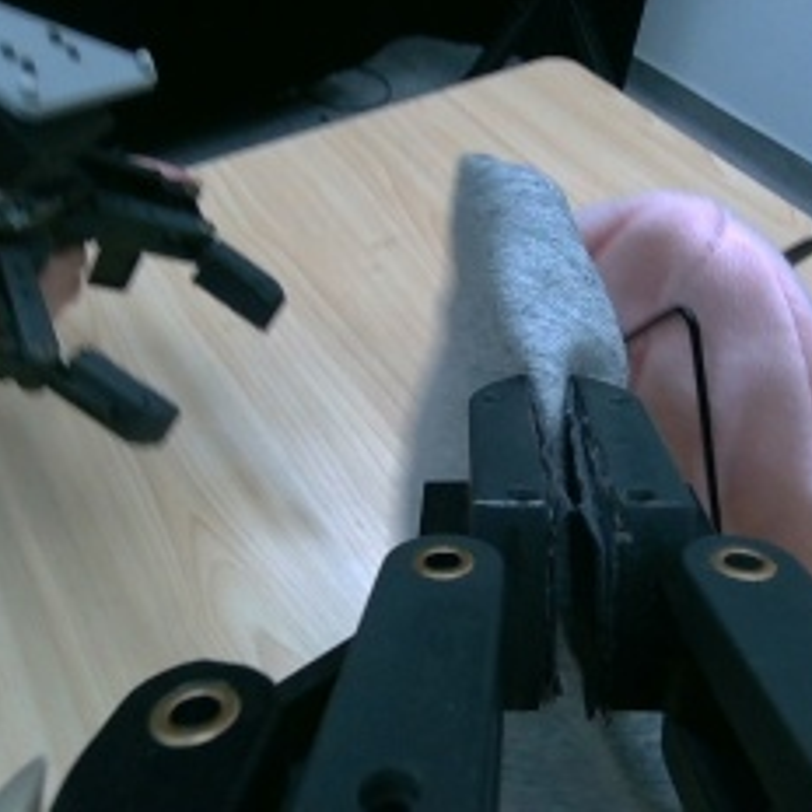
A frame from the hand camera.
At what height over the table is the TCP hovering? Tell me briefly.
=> The drop is 0.242 meters.
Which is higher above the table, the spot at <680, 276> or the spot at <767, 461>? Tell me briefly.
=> The spot at <680, 276> is higher.
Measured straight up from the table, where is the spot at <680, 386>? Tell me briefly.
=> It's 0.150 meters up.
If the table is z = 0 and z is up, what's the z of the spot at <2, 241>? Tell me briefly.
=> It's 0.154 meters up.
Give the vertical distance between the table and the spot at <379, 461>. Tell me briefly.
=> Its height is 0.000 meters.
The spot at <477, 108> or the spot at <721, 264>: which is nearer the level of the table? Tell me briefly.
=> The spot at <477, 108> is lower.
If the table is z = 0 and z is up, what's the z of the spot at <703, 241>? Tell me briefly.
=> It's 0.197 meters up.
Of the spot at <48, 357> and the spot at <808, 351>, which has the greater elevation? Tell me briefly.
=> The spot at <808, 351> is higher.
